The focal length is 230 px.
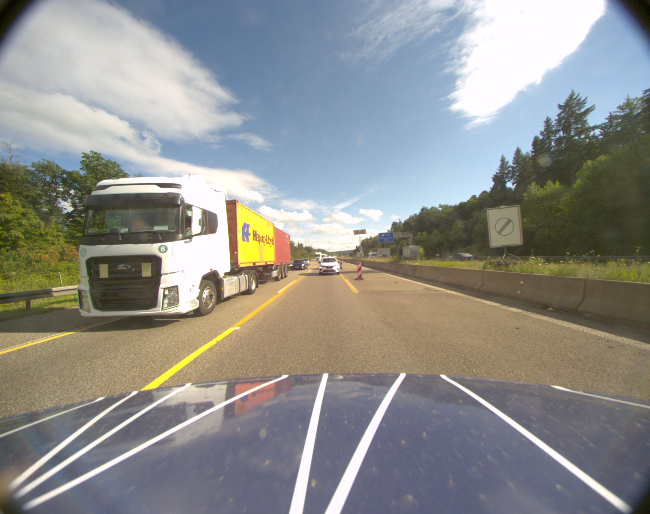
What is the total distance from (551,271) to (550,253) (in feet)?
101

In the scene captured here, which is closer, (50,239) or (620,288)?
(620,288)

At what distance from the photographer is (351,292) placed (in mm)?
10430

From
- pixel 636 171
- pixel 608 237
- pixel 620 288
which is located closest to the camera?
pixel 620 288

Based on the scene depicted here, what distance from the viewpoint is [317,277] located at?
18.9 metres

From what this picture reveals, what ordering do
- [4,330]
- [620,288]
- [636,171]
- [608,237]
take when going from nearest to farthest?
[620,288] → [4,330] → [636,171] → [608,237]

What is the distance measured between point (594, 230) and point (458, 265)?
2430 cm

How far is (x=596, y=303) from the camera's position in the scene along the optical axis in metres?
5.27

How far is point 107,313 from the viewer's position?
17.3ft

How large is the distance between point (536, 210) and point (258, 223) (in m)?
36.0

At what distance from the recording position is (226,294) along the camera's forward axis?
7500 mm

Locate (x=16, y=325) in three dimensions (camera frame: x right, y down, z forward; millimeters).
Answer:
(-8956, 1887, 6594)

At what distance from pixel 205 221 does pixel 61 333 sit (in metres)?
4.33

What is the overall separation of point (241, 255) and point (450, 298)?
8.12m

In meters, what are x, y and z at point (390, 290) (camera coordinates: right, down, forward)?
(3.04, 1.45, 10.73)

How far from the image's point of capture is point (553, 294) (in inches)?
246

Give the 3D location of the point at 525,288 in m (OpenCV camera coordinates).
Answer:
(6.21, 0.91, 7.09)

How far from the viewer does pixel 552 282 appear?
6.33m

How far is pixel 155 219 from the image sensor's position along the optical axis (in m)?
6.47

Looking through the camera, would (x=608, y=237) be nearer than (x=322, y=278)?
No

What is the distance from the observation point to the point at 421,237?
68017 millimetres

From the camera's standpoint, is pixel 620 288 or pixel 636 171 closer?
pixel 620 288

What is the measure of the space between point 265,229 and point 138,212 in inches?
285
